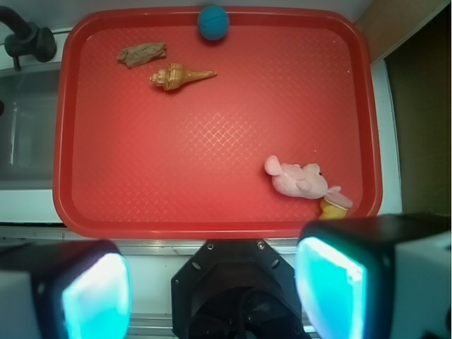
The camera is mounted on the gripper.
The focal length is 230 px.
Please report the distance between the lens and the small tan-orange knobbly spiral shell at column 180, row 75. Tell me briefly.
The camera is 31.0 centimeters from the small tan-orange knobbly spiral shell at column 180, row 75.
Actual length of the red textured plastic tray at column 212, row 205, please. Tell me briefly.
It measures roughly 43.7 centimeters.
will need to grip the red textured plastic tray at column 212, row 205, how wide is it
Tell me briefly.
27.2 centimeters or so.
